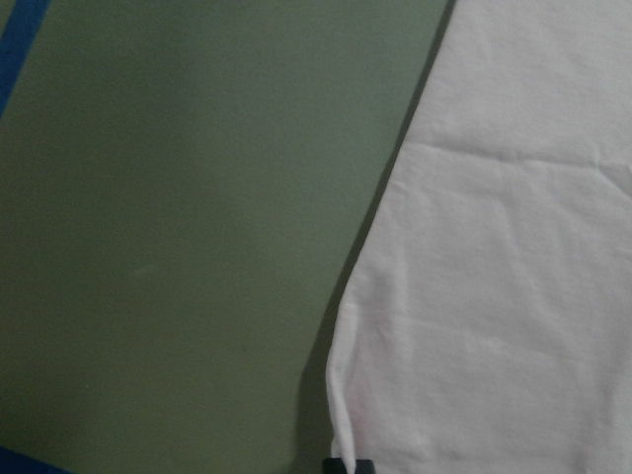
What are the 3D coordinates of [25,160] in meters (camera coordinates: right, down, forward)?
(-0.101, -0.027, 0.159)

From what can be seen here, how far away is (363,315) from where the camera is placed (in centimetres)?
17.1

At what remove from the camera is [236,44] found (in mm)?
164

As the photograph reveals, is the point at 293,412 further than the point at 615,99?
No

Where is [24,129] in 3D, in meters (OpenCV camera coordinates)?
(-0.101, -0.038, 0.159)

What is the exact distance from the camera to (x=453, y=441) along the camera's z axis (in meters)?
0.174

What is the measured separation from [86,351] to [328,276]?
0.289 ft

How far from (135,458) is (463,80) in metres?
0.185

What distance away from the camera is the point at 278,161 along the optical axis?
0.539 feet

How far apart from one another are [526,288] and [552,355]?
28mm

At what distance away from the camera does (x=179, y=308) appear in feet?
0.529

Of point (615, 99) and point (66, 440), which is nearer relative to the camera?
point (66, 440)

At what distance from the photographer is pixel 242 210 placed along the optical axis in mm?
163

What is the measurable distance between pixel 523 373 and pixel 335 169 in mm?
106

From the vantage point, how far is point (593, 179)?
0.181m

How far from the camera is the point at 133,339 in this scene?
16.0 centimetres

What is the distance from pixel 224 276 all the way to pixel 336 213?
0.149ft

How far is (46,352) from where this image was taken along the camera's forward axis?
6.24 inches

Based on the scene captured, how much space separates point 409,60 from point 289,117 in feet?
0.160

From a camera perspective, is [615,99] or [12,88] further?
[615,99]

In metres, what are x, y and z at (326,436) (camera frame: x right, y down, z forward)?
(0.004, 0.071, 0.166)
